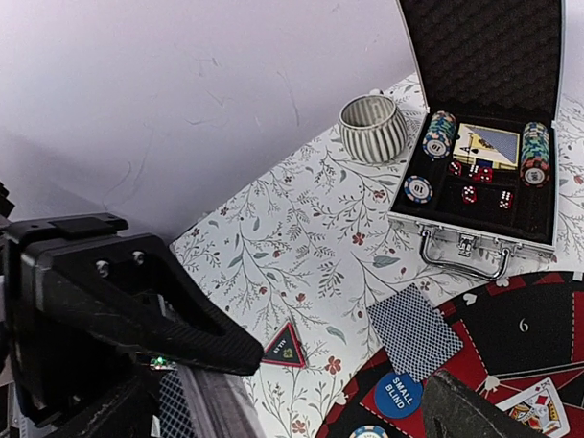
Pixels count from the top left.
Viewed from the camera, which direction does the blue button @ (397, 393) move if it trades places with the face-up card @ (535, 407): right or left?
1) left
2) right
2
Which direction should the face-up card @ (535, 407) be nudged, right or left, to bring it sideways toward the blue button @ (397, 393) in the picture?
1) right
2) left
2
